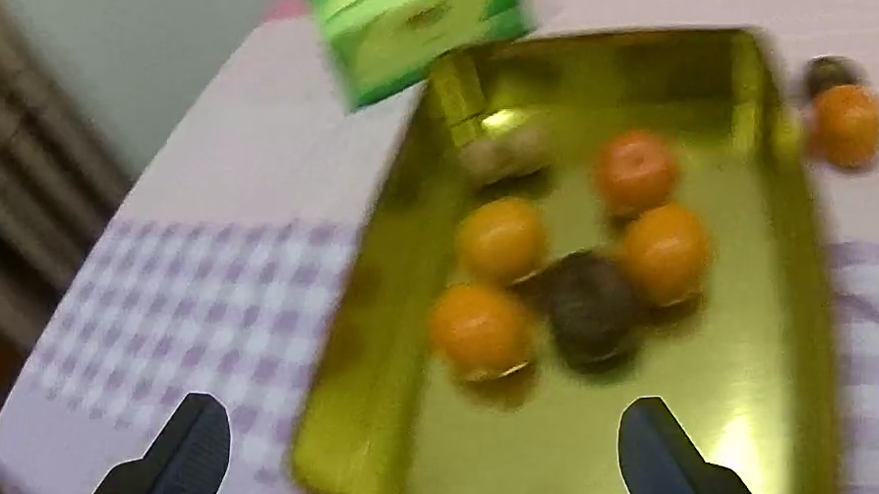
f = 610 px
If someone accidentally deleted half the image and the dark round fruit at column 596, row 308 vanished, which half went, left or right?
right
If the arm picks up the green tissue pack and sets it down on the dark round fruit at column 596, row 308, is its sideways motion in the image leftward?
no
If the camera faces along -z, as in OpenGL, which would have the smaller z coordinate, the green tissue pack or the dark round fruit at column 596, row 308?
the green tissue pack
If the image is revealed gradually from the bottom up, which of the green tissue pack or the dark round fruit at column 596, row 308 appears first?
the dark round fruit
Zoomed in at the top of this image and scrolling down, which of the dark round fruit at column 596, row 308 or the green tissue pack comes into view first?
the green tissue pack
